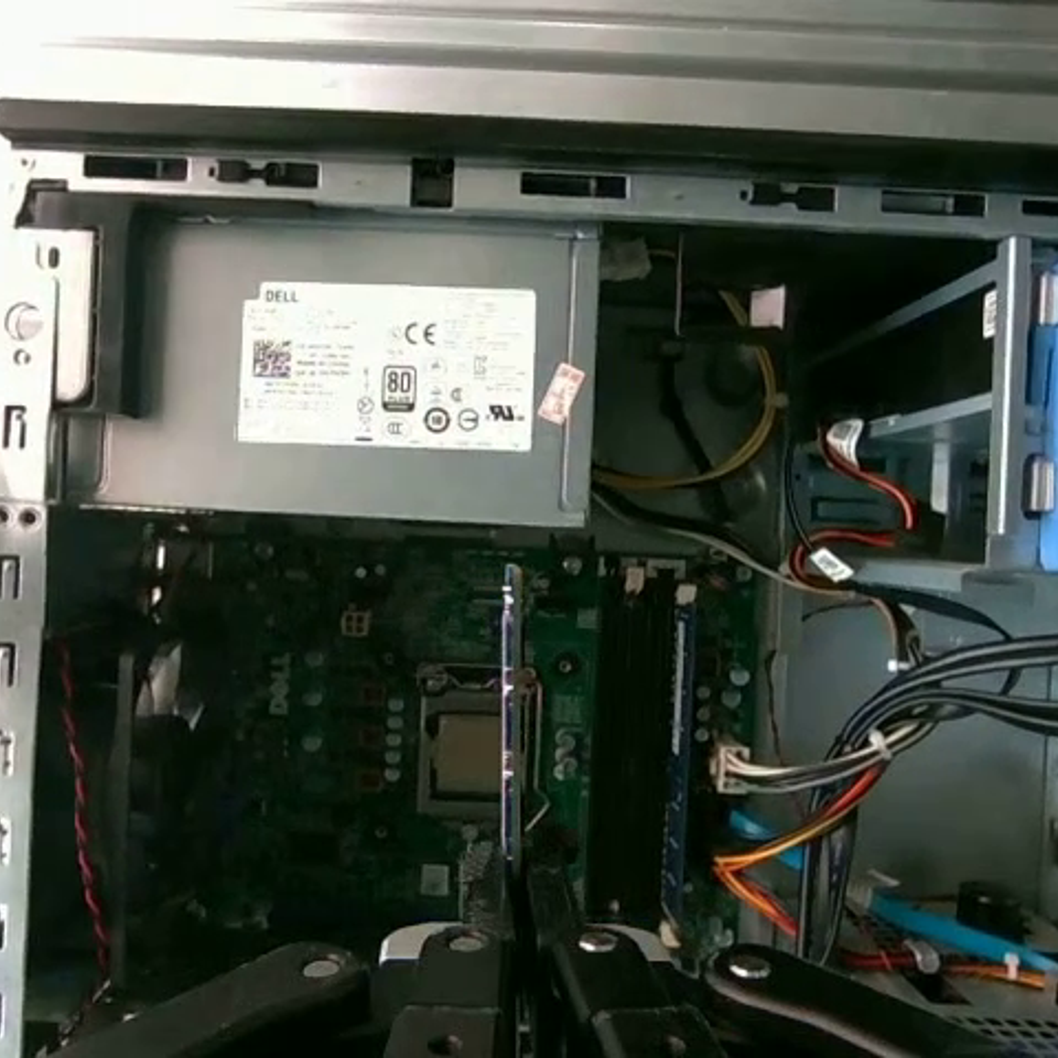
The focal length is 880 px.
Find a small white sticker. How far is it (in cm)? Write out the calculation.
Position in the image: (567, 380)
Endpoints: (549, 422), (574, 367)
Span in pixels = √((574 - 549)² + (422 - 367)²) = 60 px
Physical span ≈ 1.6 cm
Distance = focal length · physical span / span in pixels = 880 · 1.6 / 60 = 23.5 cm
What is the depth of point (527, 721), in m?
0.369
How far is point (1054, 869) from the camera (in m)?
0.388
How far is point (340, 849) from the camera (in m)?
0.373
